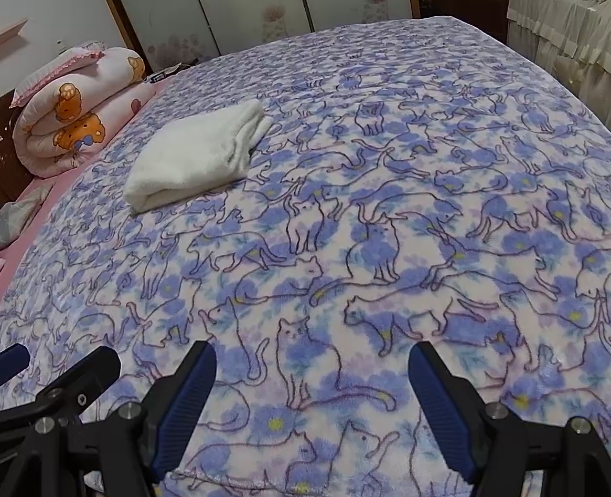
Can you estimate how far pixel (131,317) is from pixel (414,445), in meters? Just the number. 0.403
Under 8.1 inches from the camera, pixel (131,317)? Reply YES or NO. NO
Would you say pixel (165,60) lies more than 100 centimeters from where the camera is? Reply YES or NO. YES
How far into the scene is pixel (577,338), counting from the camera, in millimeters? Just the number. 235
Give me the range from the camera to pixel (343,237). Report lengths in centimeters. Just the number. 40.9
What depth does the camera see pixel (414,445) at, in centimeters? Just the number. 23.0
